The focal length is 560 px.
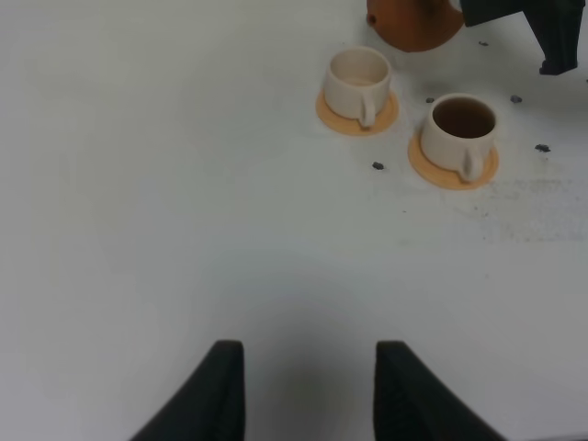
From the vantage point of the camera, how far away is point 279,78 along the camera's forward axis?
570mm

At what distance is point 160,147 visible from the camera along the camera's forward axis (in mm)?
512

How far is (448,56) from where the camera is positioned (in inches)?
23.14

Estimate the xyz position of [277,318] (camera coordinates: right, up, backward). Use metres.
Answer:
(-0.011, -0.073, -0.402)

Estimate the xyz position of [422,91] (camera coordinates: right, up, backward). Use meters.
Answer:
(0.128, 0.125, -0.556)

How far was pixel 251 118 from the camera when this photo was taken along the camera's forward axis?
0.535 metres

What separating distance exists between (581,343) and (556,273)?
0.057m

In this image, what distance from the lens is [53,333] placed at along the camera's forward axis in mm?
398

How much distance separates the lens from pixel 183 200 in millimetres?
473

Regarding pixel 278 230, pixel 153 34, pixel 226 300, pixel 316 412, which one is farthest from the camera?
pixel 153 34

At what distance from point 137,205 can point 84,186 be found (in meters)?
0.053

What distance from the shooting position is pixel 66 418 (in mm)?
359

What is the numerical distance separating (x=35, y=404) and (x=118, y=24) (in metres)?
0.426

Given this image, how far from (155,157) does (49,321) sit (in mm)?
171

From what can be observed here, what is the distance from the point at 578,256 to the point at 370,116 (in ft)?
0.669

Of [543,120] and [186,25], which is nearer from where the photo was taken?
[543,120]

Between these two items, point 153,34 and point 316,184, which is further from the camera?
point 153,34

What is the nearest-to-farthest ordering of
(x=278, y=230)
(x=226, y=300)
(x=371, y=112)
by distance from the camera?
1. (x=226, y=300)
2. (x=278, y=230)
3. (x=371, y=112)

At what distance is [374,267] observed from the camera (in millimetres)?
428

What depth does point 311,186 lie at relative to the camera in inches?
18.96

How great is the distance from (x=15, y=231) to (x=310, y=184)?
245 millimetres

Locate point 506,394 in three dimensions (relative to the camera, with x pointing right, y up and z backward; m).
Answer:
(0.138, -0.115, -0.364)

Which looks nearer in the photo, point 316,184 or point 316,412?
point 316,412
